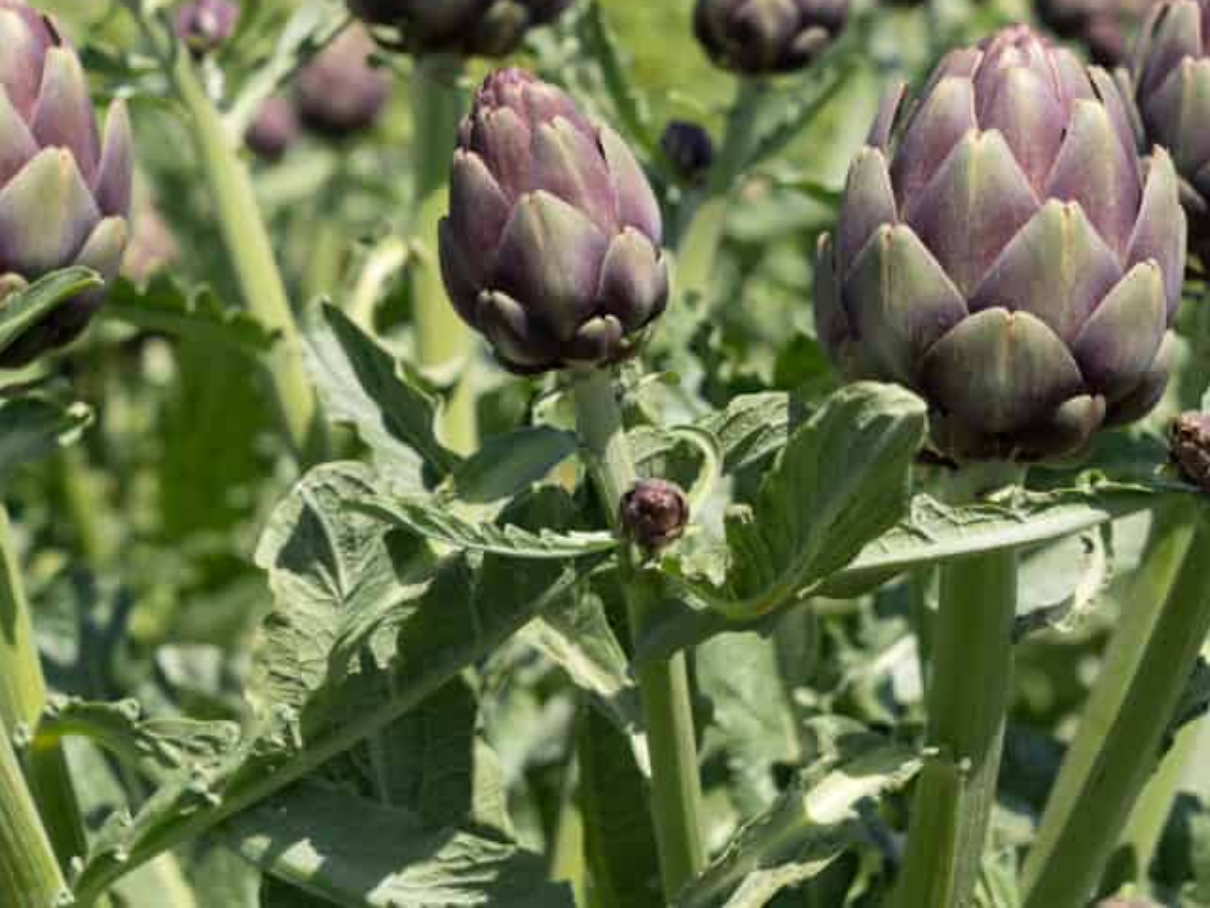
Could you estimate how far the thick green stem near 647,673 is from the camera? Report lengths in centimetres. I'd say 87.9 centimeters.
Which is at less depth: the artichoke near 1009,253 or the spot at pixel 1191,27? That would be the artichoke near 1009,253.
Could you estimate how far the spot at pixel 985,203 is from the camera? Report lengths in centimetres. About 80.9 centimeters.
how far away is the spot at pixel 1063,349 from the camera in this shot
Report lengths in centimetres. 80.8 centimeters.
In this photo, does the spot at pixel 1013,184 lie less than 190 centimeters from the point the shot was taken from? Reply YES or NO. YES
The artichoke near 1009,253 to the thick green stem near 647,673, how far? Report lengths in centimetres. That's roughly 16.4 centimeters.
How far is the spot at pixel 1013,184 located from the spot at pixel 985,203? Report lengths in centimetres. Just about 0.9 centimeters.
